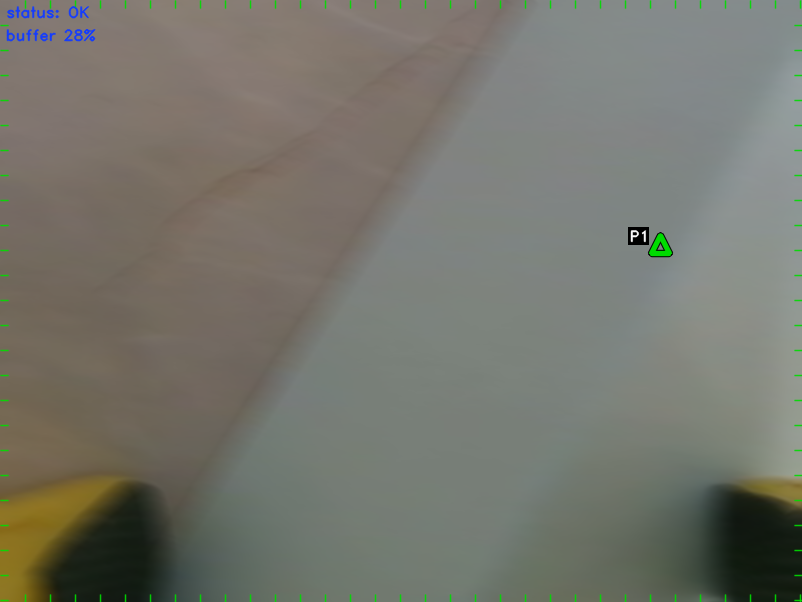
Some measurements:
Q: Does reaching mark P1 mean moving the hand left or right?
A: Right.
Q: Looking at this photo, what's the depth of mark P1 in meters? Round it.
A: 0.08 meters.
